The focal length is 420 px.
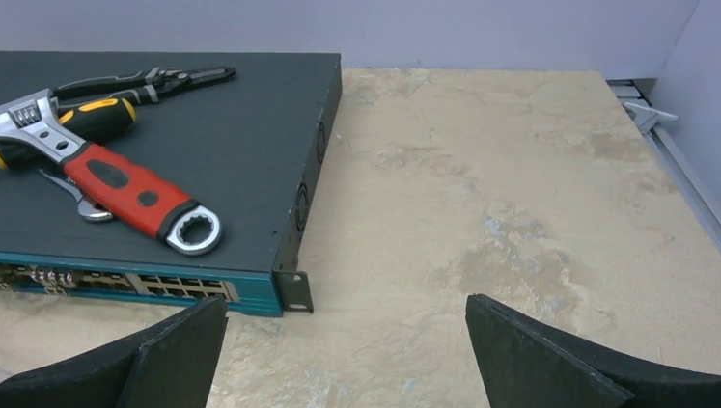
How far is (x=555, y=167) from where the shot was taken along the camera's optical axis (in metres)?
0.363

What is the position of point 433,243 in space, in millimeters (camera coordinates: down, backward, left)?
(29, -306, -53)

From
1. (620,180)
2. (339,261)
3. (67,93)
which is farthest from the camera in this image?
(67,93)

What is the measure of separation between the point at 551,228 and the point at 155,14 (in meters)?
0.477

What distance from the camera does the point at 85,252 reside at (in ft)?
0.836

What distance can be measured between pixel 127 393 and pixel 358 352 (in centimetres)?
18.2

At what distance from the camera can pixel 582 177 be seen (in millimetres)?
352

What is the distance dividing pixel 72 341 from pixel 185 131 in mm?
176

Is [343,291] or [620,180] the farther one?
[620,180]

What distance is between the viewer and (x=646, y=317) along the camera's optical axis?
10.17 inches

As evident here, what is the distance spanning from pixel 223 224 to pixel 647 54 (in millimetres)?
484

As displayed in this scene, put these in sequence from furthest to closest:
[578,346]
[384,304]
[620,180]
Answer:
[620,180], [384,304], [578,346]

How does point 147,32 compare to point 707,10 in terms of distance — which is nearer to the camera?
point 707,10

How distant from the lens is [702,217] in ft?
1.072

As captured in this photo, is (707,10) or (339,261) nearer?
(339,261)

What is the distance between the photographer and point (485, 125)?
1.344ft

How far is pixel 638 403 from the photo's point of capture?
0.062 m

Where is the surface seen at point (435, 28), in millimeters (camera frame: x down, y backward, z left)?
(-192, -458, -82)

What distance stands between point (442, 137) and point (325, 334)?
0.225 meters

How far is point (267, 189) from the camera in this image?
290mm

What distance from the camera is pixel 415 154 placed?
381mm

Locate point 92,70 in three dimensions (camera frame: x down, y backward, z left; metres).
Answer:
(-0.139, -0.427, 0.280)

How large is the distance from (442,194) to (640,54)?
0.314 metres
